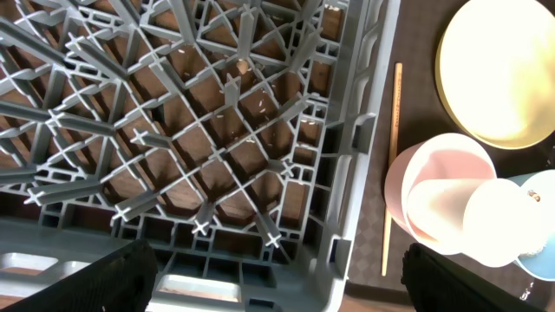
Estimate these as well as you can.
the yellow plate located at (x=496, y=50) lateral displacement from the fingertips: Right by 26 centimetres.
the yellow plate observed depth: 34 centimetres.
Up or down in image to aim the fingers at the yellow plate: Up.
